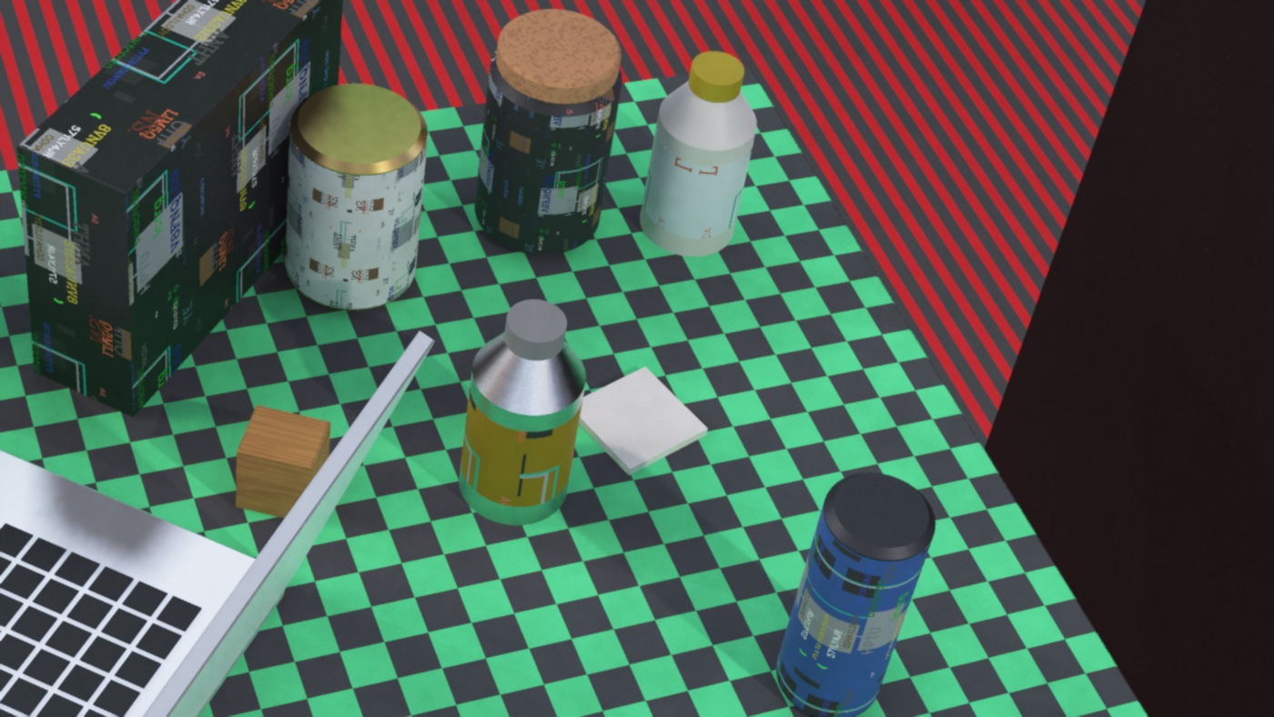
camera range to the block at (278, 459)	116.6 centimeters.
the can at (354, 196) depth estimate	124.1 centimeters.
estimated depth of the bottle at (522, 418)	115.6 centimeters.
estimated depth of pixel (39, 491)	117.3 centimeters.
